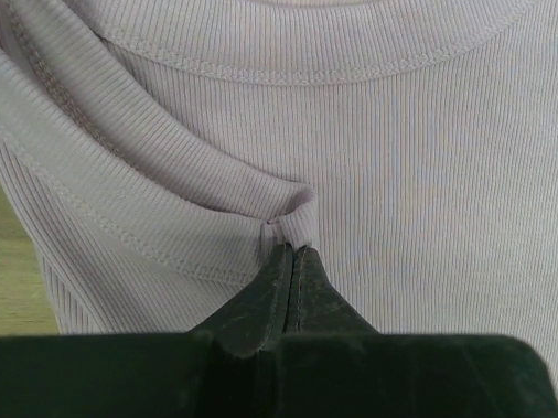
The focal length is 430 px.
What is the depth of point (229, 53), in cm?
13.9
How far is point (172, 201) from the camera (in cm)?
14.1
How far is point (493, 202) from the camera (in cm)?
17.1
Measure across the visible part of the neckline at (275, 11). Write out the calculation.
Physical size ≈ 15.1 cm
Edges: (77, 11), (526, 11)
Apparent size = 526 - 77 = 449 px
